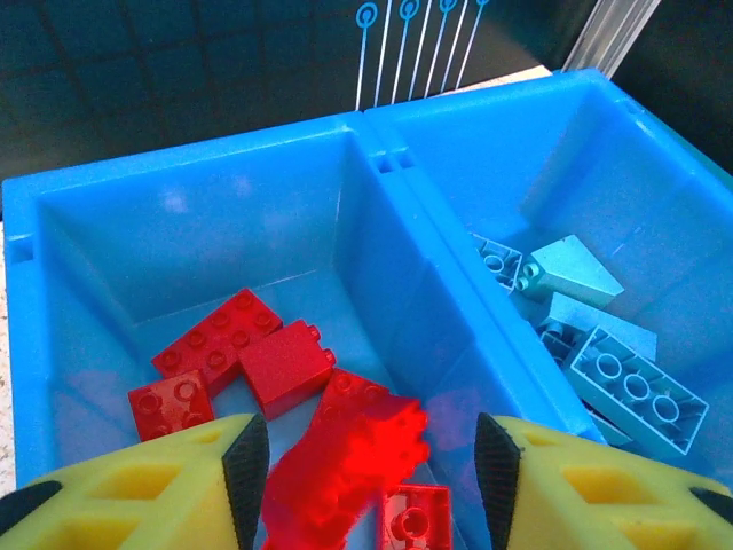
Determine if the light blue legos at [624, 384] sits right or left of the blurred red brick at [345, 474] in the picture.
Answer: right
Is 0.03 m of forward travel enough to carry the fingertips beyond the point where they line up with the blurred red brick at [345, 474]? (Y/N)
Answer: N
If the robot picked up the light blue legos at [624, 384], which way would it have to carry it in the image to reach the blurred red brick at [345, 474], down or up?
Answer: down
